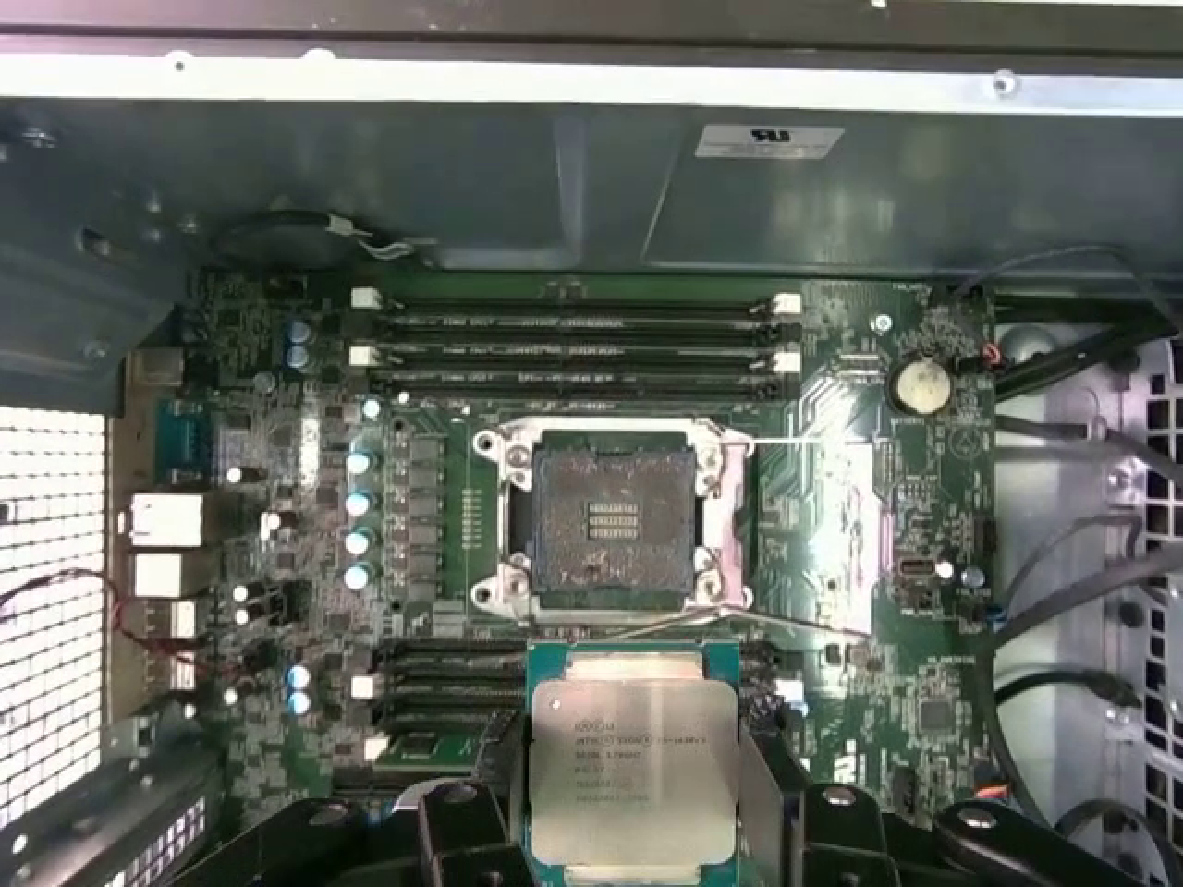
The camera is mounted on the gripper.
the open black socket measured width: 69 mm
the open black socket distance from viewpoint: 268 mm
the open black socket located at [603, 520] ↔ the cpu located at [633, 767] distance: 124 mm
estimated depth of the cpu: 150 mm
